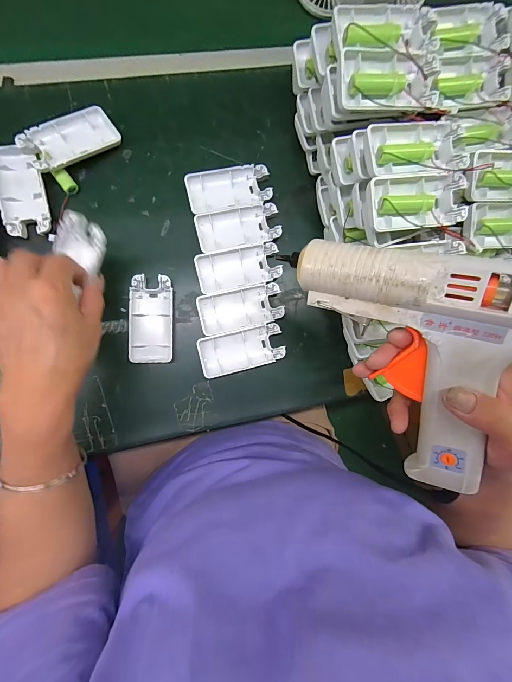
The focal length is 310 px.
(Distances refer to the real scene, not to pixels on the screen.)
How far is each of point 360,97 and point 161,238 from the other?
9.21 inches

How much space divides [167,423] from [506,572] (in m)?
0.306

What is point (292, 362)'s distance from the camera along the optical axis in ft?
1.204

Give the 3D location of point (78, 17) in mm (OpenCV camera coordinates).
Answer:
(-222, -406, 389)

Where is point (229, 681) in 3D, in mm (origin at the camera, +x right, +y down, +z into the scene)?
(-13, 169, 153)

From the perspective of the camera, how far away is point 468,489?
0.217m

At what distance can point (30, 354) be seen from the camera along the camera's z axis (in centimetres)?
21.9

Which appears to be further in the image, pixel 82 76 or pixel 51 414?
pixel 82 76

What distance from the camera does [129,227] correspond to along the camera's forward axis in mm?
346

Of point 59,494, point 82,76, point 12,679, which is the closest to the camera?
point 12,679

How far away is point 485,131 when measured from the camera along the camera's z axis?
1.059 feet

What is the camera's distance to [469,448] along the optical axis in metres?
0.207

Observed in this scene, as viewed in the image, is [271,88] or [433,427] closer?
[433,427]

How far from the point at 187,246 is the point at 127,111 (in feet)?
0.545

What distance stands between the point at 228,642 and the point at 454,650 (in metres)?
0.117

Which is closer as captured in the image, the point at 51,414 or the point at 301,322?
the point at 51,414

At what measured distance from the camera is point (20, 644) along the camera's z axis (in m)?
0.201

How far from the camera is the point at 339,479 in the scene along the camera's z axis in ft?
0.938

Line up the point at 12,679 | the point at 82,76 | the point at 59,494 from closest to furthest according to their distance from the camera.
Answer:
1. the point at 12,679
2. the point at 59,494
3. the point at 82,76

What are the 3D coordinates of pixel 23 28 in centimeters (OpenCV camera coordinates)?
(-27.9, -37.5, 37.3)

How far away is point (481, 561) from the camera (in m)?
0.211

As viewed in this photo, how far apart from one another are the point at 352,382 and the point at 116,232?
31.8 centimetres

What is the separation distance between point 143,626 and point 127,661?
1.7 centimetres
